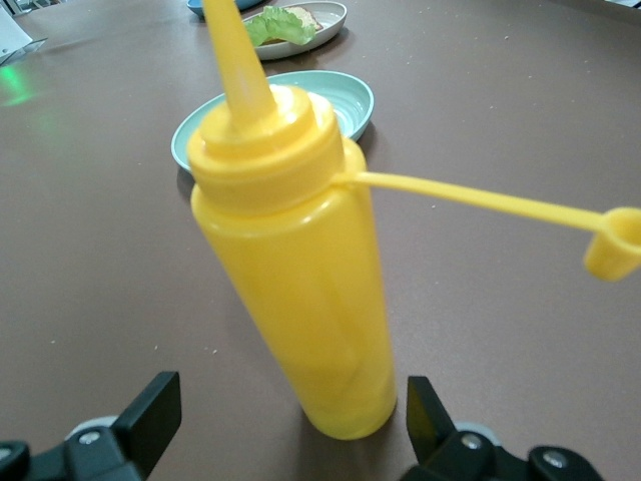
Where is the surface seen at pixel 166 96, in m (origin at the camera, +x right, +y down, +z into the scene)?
(-0.218, -0.203, 0.538)

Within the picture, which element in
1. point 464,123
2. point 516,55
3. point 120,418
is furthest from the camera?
point 516,55

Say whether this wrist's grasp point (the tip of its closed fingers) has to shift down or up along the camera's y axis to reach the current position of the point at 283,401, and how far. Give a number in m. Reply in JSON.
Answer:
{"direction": "down", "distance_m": 0.022}

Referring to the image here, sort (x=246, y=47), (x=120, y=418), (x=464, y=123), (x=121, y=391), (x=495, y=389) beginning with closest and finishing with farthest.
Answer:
1. (x=246, y=47)
2. (x=120, y=418)
3. (x=495, y=389)
4. (x=121, y=391)
5. (x=464, y=123)

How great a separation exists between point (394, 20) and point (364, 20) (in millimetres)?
53

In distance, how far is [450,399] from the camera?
18.2cm

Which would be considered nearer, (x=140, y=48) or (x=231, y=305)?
(x=231, y=305)

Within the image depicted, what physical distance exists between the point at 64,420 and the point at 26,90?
71.6cm

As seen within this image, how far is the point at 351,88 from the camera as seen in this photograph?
396 millimetres

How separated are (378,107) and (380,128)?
0.143ft

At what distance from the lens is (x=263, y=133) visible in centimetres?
8.1

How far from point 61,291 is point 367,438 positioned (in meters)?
0.252

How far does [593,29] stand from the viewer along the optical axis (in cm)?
43.7

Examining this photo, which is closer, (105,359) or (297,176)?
(297,176)

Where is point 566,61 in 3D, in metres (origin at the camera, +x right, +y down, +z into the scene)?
(0.250, -0.185, 0.394)

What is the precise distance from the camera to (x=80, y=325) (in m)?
0.263

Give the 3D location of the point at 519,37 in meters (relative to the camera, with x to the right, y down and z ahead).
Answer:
(0.234, -0.244, 0.458)

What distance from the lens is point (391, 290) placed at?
233 millimetres

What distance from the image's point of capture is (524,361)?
18.8 cm

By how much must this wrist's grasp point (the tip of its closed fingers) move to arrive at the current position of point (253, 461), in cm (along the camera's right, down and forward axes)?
(-2.1, 4.3, 1.6)

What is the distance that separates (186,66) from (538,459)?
2.222ft

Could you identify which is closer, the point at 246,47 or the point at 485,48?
the point at 246,47

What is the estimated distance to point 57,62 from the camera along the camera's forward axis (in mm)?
788

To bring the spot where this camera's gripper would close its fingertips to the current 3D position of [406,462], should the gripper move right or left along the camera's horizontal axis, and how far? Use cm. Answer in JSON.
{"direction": "right", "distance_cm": 4.7}

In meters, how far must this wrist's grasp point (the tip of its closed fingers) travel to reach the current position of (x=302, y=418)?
0.038

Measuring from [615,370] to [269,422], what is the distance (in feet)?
0.541

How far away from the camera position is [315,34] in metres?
0.525
